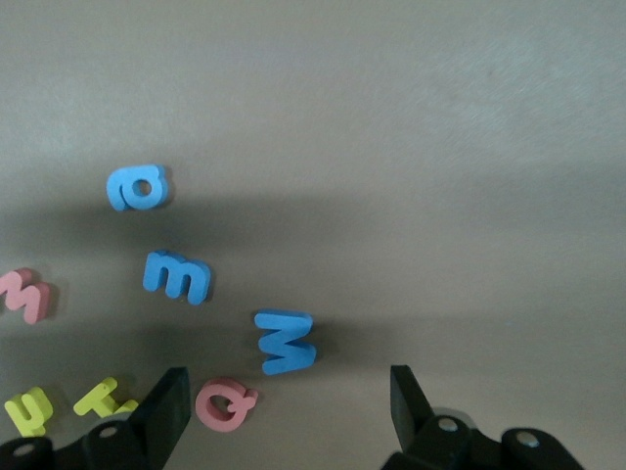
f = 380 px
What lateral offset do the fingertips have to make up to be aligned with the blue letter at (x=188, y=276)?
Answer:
Left by 63 mm.
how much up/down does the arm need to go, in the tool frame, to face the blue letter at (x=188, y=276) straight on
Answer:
Up by 29 mm.
